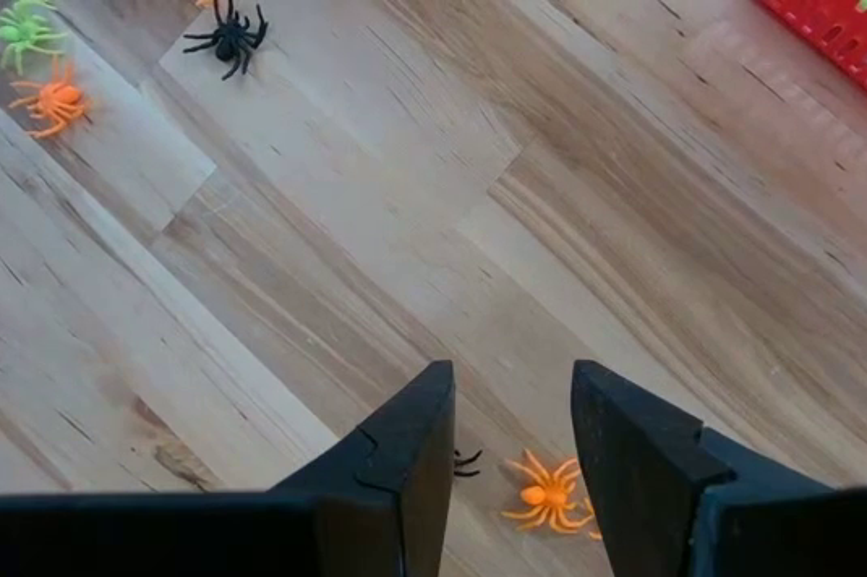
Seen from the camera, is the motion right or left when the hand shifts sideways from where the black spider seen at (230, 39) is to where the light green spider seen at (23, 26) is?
Left

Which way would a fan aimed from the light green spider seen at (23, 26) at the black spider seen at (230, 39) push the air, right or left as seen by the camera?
Right

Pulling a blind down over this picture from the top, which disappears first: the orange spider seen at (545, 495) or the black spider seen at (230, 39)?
The black spider

